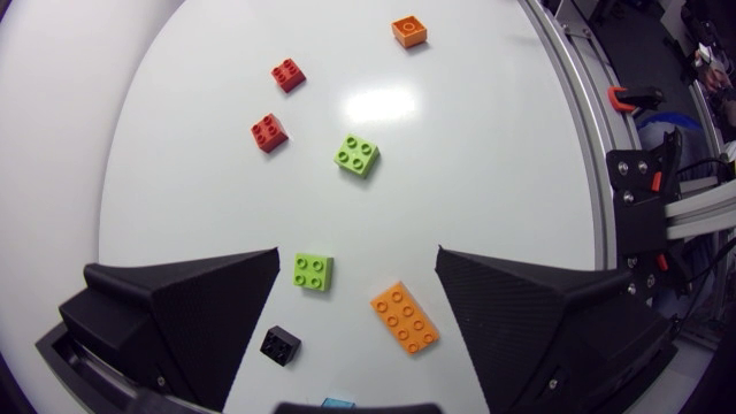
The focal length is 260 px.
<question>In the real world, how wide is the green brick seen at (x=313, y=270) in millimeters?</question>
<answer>Just about 34 millimetres.</answer>
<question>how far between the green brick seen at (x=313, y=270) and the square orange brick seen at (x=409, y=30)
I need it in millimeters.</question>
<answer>About 281 millimetres.</answer>
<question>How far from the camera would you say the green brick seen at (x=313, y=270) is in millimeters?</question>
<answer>Roughly 227 millimetres from the viewpoint.</answer>
